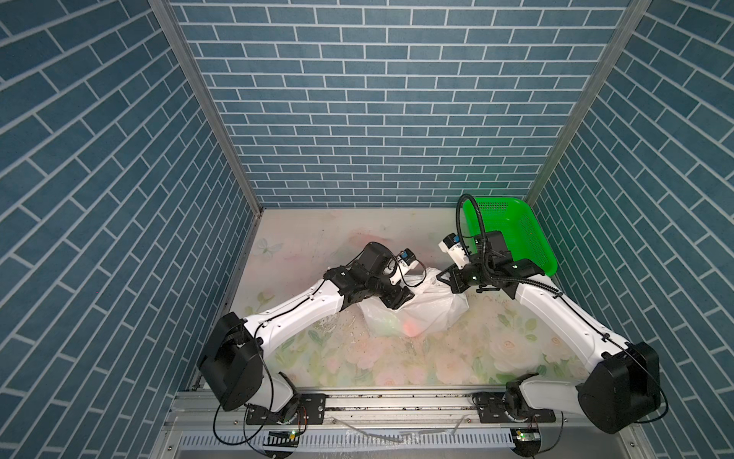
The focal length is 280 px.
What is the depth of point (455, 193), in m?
1.220
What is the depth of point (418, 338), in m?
0.878
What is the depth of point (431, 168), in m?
1.121
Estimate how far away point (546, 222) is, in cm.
114.0
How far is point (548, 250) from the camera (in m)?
0.993
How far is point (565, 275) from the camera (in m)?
1.028
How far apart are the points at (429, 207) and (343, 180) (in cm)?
41.1
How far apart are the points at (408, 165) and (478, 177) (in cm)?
29.7
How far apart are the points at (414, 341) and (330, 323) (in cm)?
27.4
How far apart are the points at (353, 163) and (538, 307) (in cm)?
81.0
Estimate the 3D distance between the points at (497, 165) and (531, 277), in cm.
68.4
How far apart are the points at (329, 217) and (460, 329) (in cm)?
69.5
